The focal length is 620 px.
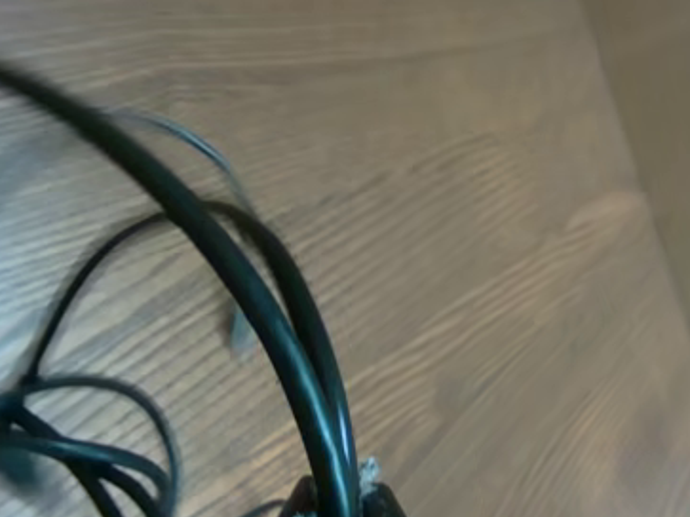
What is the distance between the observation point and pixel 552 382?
23.03 inches

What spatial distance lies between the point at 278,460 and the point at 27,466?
0.455 feet

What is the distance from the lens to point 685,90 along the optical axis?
0.775m

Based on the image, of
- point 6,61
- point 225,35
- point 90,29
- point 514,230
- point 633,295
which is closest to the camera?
point 6,61

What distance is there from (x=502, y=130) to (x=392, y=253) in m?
0.226

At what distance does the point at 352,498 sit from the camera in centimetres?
7.9

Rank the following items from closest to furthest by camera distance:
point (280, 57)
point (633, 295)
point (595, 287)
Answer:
point (280, 57)
point (595, 287)
point (633, 295)

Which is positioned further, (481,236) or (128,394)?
(481,236)

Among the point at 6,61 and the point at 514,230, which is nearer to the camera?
the point at 6,61

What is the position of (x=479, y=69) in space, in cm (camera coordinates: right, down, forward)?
(13.2, -18.4, 61.1)

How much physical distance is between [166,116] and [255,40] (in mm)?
97

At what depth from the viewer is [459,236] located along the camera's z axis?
0.531m

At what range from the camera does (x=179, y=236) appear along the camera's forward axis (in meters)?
0.353

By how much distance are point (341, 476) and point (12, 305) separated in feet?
0.849

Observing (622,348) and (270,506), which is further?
(622,348)

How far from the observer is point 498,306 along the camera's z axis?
1.806 ft

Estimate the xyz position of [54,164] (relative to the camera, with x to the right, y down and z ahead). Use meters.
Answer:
(-0.146, -0.047, 0.314)

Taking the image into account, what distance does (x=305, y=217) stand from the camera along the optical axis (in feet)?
1.370

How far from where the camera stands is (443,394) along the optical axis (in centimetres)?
47.6

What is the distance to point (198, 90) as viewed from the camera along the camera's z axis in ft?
1.255

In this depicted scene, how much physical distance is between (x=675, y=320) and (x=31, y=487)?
32.10 inches

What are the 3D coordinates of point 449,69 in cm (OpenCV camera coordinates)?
(9.6, -17.2, 57.4)

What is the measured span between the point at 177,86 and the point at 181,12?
1.99 inches
